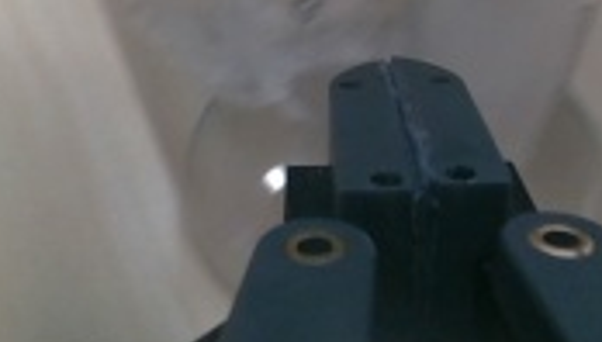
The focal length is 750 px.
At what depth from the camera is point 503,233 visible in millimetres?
74

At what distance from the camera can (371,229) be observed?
0.266 ft

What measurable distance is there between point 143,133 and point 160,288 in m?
0.063

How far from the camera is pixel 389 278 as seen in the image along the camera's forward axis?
0.263 feet

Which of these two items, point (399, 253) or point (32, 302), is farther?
point (32, 302)

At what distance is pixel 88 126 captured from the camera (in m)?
0.271

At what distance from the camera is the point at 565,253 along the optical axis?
7.1cm

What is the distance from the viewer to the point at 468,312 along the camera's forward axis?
0.081 meters

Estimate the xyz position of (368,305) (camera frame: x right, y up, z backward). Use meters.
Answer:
(0.006, -0.011, -0.065)

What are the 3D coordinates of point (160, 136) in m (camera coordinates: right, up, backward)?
(-0.048, 0.012, -0.261)

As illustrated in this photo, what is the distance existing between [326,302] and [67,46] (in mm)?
259

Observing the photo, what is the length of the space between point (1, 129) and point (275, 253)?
0.228m

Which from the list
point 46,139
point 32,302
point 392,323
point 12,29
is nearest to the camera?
point 392,323

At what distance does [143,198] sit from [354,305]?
193 millimetres

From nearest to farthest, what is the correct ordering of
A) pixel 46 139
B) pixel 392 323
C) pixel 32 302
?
pixel 392 323
pixel 32 302
pixel 46 139

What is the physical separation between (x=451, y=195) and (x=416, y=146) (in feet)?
0.038

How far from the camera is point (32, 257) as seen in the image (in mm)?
239

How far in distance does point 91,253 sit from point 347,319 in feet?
0.616

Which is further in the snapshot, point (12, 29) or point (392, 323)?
point (12, 29)

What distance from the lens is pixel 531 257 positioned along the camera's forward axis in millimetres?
70

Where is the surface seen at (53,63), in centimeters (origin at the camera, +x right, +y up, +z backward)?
(-9.6, 4.2, -29.3)

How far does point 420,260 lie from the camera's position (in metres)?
0.081

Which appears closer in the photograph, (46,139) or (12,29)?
(46,139)
